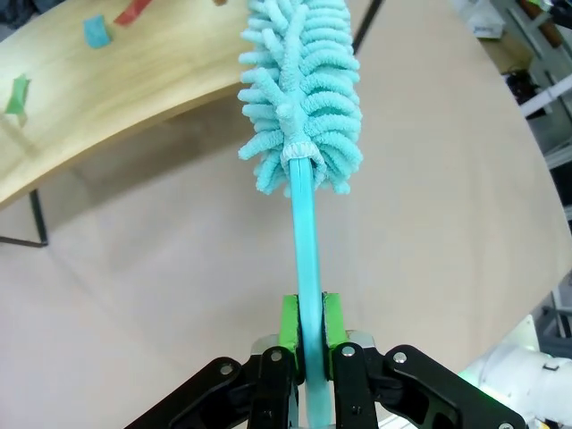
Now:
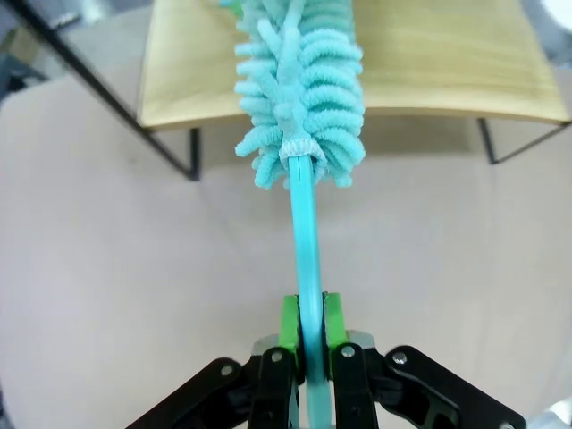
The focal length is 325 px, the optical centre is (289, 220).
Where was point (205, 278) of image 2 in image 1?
[76, 327]
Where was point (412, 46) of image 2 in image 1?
[132, 63]
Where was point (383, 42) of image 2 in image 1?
[105, 73]
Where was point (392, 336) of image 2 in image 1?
[255, 332]
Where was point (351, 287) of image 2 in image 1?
[196, 298]
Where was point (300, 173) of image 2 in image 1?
moved
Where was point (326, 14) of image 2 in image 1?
moved
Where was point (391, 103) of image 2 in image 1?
[111, 131]
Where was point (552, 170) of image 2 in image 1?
[399, 103]
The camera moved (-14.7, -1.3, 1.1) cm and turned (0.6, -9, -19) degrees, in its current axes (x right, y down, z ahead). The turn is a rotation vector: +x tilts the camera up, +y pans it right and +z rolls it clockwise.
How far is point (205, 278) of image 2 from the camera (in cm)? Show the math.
In image 1: (76, 327)
Lens distortion: too large to triangulate
Depth by eye ≈ 36.1 cm
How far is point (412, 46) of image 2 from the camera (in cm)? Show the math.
In image 1: (132, 63)
Lens distortion: too large to triangulate
Depth by eye ≈ 23.1 cm
